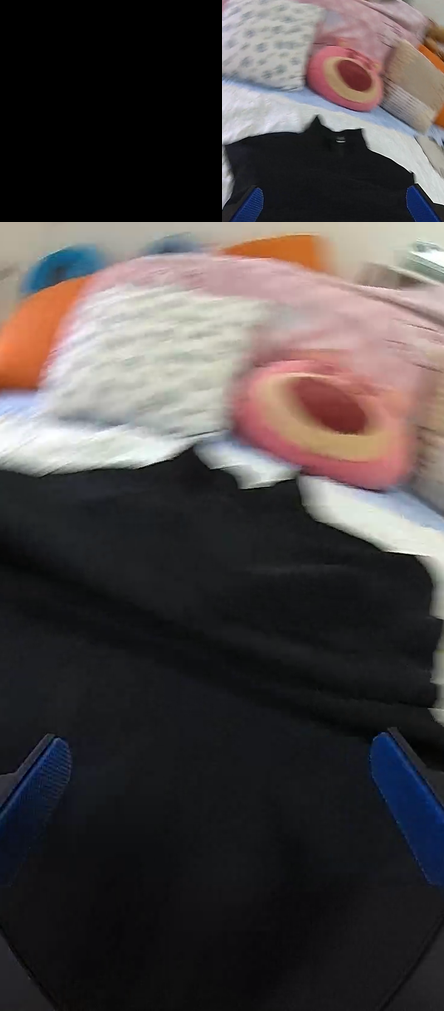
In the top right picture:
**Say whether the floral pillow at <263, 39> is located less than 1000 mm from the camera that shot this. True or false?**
True

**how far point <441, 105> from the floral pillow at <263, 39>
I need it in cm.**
90

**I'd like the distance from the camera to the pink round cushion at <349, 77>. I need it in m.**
0.70

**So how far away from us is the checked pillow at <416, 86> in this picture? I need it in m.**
0.82

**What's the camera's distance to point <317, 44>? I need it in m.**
0.76

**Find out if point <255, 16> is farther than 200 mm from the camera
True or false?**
True

